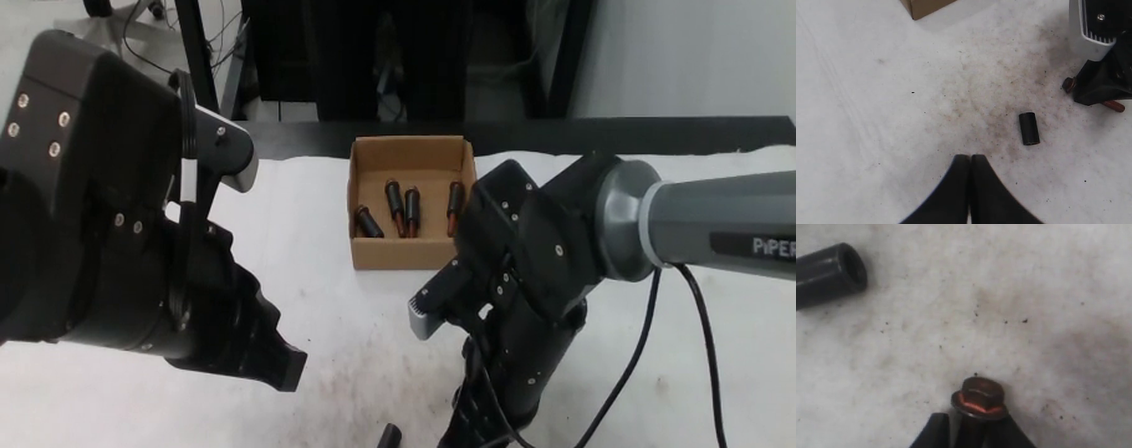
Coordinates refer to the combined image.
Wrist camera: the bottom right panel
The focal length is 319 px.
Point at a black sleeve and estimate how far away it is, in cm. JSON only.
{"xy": [815, 278], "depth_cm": 10.9}
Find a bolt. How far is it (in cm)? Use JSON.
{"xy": [978, 396], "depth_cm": 10.7}
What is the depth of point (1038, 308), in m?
0.11
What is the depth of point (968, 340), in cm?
11.8
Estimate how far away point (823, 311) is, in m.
0.13
